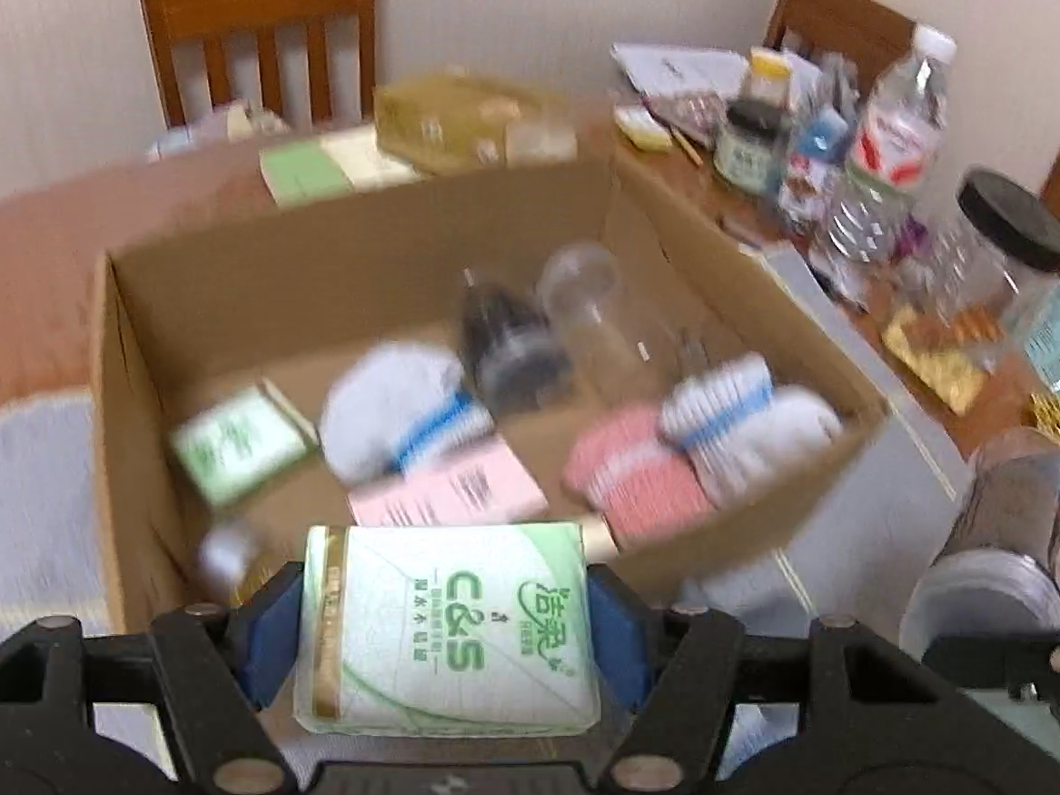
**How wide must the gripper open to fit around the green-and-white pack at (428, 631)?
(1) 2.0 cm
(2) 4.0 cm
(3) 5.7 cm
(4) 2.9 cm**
3

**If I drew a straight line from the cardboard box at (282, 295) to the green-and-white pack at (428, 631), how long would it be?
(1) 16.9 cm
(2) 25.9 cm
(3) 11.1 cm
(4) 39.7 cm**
2

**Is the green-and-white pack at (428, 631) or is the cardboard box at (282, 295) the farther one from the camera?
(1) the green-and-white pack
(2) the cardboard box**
2

